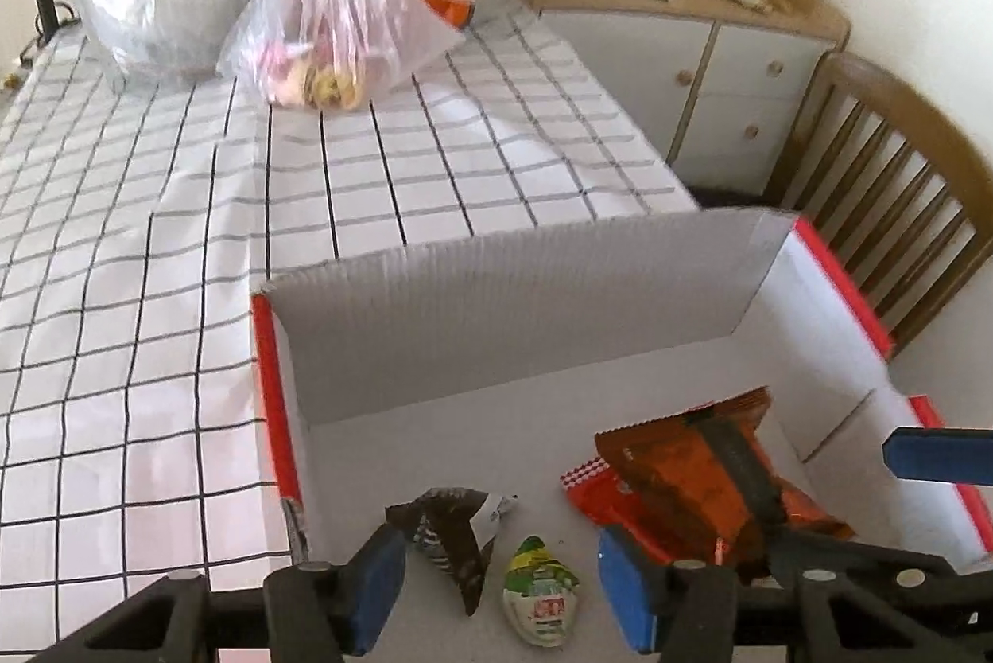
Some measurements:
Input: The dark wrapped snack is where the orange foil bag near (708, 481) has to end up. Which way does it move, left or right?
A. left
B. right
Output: A
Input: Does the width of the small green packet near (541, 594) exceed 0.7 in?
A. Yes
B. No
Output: A
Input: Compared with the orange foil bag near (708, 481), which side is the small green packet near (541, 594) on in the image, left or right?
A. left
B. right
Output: A
